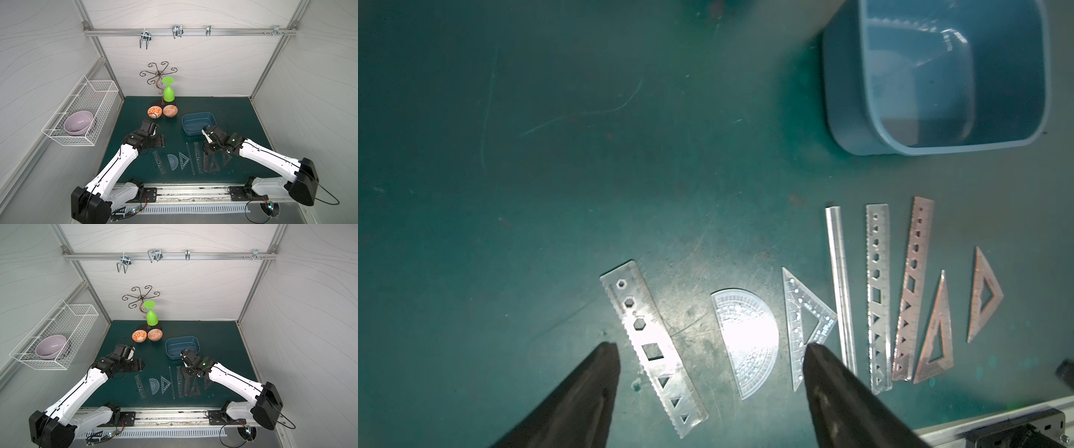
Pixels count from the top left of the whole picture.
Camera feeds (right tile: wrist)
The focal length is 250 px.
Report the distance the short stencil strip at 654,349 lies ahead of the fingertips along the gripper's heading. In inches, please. approximately 3.5 inches
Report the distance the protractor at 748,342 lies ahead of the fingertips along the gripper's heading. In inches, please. approximately 4.2 inches
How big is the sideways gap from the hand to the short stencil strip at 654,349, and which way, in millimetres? 52 millimetres to the left
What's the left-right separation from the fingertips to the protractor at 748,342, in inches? 1.4 inches to the right
